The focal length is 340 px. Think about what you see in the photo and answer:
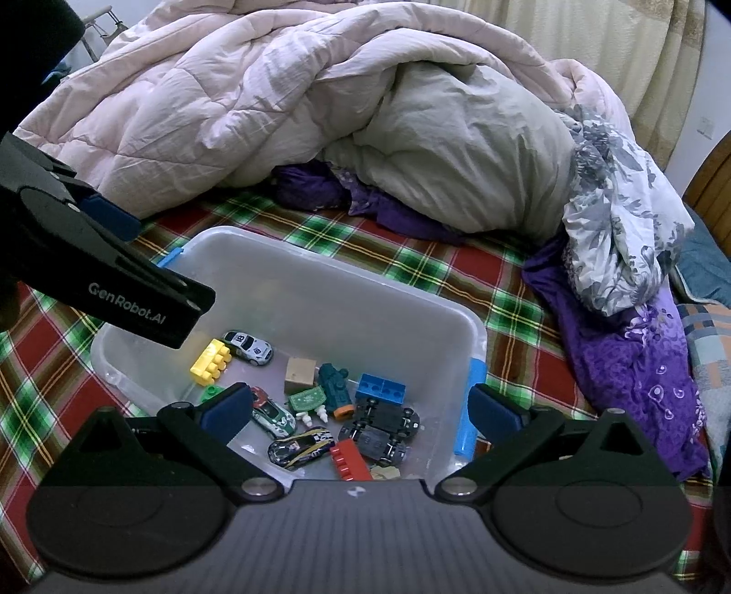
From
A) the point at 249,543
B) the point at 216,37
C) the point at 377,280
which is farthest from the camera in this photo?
the point at 216,37

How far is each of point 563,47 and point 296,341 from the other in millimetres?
1848

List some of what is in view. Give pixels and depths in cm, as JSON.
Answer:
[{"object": "dark car", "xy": [299, 447], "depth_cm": 29.4}, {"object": "red brick", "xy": [350, 462], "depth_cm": 26.8}, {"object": "tan block", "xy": [300, 369], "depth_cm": 34.0}, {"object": "black car", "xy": [382, 427], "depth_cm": 31.6}, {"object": "green-and-white car", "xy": [273, 415], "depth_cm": 31.2}, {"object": "blue brick", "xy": [380, 389], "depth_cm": 34.4}]

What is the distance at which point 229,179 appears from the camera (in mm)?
530

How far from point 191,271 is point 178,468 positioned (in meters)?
0.268

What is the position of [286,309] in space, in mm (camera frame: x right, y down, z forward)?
(-72, 5, 335)

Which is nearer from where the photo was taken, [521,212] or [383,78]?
[383,78]

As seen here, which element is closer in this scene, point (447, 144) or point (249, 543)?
point (249, 543)

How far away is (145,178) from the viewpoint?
41.7 cm

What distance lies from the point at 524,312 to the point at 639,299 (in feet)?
0.599

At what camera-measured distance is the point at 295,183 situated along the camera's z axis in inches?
20.91

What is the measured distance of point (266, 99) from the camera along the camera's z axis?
418 mm

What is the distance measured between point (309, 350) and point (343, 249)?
204 mm

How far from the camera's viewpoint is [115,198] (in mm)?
417

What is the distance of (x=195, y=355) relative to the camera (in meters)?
0.334

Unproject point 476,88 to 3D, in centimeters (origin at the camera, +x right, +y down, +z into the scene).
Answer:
(16.9, -31.1, 40.1)

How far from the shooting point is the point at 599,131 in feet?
1.425

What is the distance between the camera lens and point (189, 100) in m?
0.380
